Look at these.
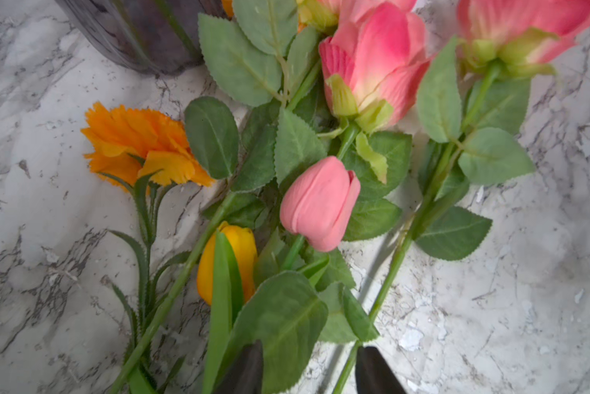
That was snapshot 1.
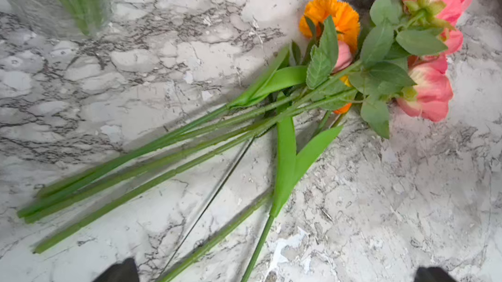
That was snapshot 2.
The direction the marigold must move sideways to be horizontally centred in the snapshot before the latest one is right.
